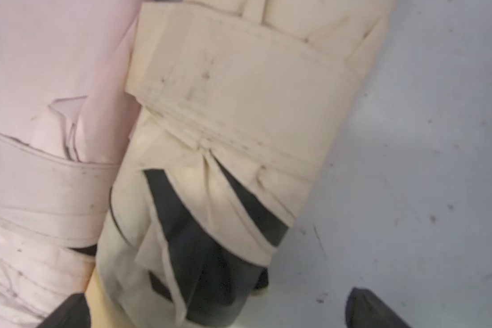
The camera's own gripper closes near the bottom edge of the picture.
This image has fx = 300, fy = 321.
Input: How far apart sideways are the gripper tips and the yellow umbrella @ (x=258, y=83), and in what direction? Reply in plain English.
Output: 10 mm right to line up with the yellow umbrella @ (x=258, y=83).
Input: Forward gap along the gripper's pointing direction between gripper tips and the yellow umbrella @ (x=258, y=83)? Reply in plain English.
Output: 12 mm along the approach axis.
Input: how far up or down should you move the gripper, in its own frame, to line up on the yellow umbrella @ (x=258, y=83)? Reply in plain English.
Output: A correction of 66 mm up.
